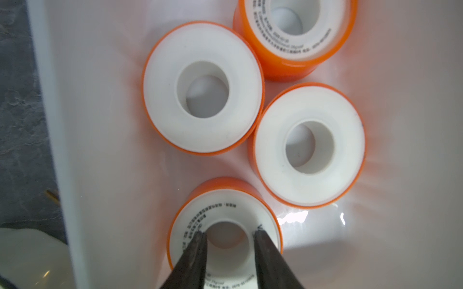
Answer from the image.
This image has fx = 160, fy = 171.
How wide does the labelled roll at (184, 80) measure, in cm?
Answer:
6.9 centimetres
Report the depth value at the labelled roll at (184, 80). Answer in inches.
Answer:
3.9 inches
